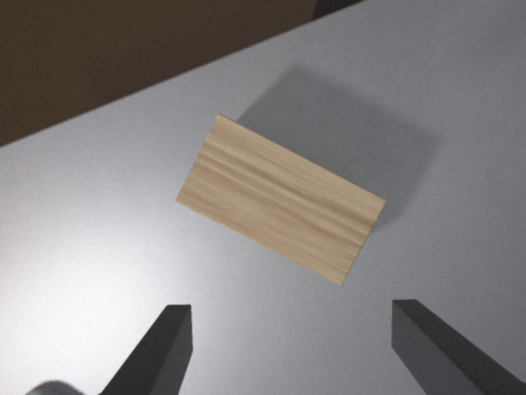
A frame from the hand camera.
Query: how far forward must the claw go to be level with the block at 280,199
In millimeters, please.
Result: 119 millimeters from the fingertips.
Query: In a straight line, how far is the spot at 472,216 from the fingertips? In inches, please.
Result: It's 9.8 inches.
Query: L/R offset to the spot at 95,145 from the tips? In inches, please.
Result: 5.6 inches to the left, approximately.
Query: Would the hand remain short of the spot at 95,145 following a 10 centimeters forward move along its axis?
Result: yes
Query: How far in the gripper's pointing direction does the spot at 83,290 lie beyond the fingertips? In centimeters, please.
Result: Roughly 18.9 centimeters.
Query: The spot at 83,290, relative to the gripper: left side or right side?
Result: Left for the spot at 83,290.
